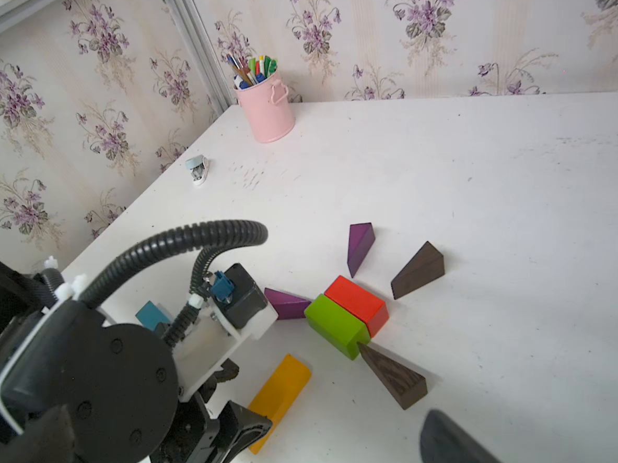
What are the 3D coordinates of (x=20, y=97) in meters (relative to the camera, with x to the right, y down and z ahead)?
(-0.536, -0.235, 0.560)

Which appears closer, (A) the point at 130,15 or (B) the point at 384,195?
(B) the point at 384,195

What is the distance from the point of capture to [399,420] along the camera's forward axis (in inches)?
13.00

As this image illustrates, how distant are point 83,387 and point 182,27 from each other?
890 mm

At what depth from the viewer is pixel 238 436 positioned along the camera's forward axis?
25.8 cm

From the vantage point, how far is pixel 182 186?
709 mm

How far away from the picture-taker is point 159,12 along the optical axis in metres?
0.760

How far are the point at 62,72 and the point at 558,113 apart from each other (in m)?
0.828

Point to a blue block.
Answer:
(152, 313)

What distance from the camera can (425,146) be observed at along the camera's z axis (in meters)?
0.580

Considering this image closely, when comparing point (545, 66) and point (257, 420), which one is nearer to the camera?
point (257, 420)

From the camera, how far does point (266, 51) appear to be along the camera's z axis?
0.798 m

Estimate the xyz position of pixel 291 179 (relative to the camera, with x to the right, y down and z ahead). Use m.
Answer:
(-0.034, -0.085, 0.618)

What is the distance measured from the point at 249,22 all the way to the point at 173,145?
325mm

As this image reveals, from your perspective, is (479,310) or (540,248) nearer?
(479,310)

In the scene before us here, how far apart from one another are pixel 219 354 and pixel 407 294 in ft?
0.799

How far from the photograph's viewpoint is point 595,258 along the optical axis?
15.53 inches

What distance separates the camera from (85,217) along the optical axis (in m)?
0.701
